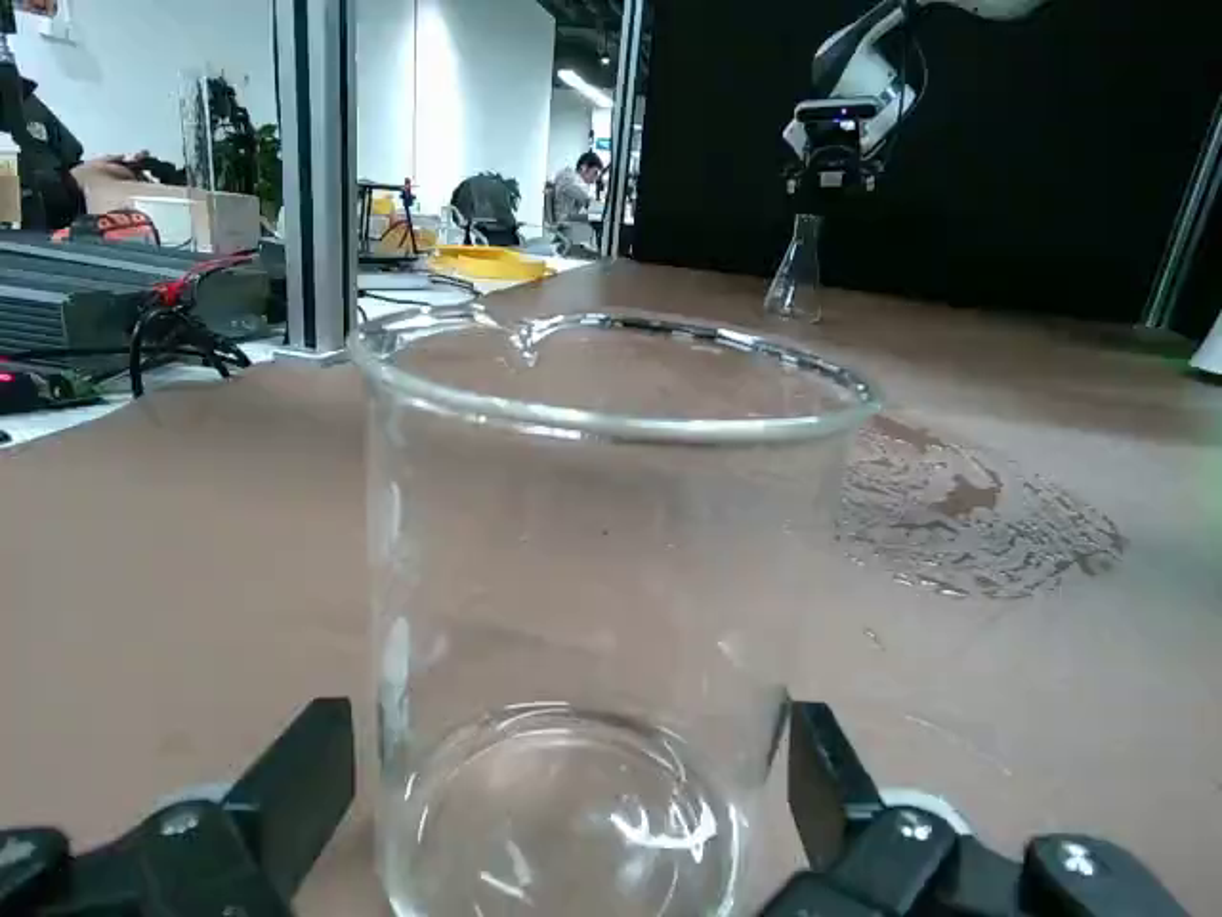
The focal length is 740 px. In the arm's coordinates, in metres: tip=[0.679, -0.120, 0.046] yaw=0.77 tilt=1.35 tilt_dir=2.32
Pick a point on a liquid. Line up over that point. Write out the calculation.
Liquid: pixel (548, 807)
Going straight down, the gripper lands at: (569, 788)
Offset right in the picture ≈ -0.004 m
Offset up in the picture ≈ -0.003 m
Picture right, in the arm's axes = (cos(yaw), sin(yaw)) = (cos(0.77), sin(0.77)) = (0.718, 0.696)
Picture up, in the arm's axes = (-sin(yaw), cos(yaw)) = (-0.696, 0.718)
Move = offset right × picture right + offset up × picture up = -0.004 × (0.718, 0.696) + (-0.003) × (-0.696, 0.718) = (-0.001, -0.005) m
New position = tip + move = (0.679, -0.120) + (-0.001, -0.005) = (0.678, -0.125) m
Length of the move = √((-0.001)² + (-0.005)²) = 0.005 m
Lined up before moving (within 0.02 m)? 0.005 < 0.02, so yes
